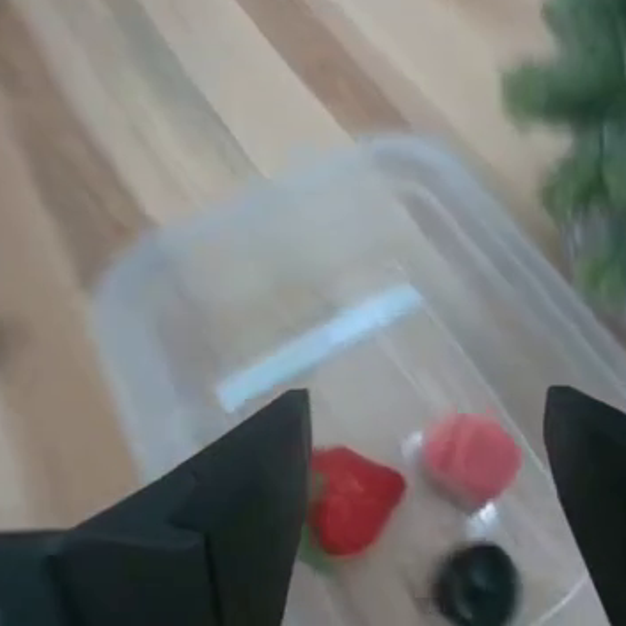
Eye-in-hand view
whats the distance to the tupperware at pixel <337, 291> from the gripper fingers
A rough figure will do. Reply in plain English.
Right now, the tupperware at pixel <337, 291> is 13 cm from the gripper tips.
